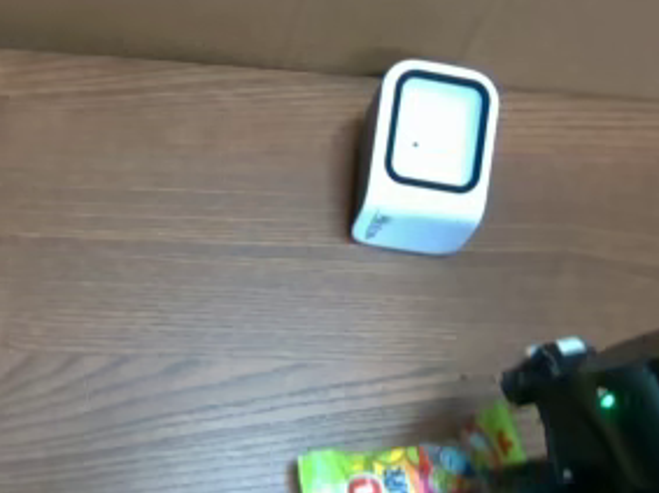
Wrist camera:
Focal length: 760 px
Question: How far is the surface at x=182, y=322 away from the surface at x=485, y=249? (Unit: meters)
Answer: roughly 0.253m

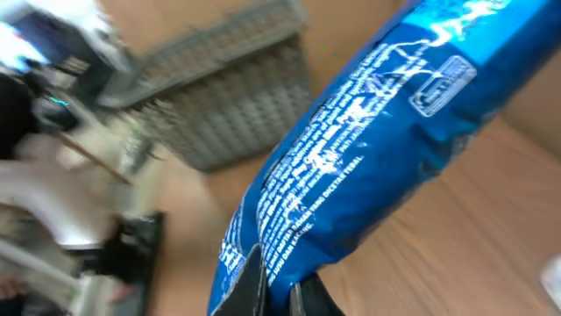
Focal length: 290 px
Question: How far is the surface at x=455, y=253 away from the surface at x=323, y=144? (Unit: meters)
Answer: roughly 0.432m

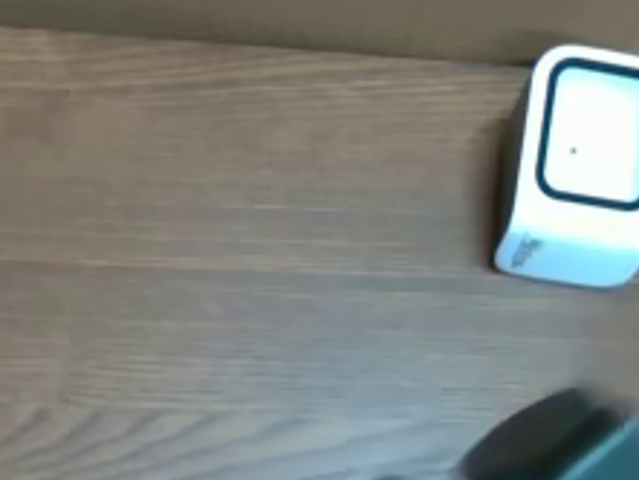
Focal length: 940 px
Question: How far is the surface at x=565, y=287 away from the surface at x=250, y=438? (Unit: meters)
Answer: roughly 0.223m

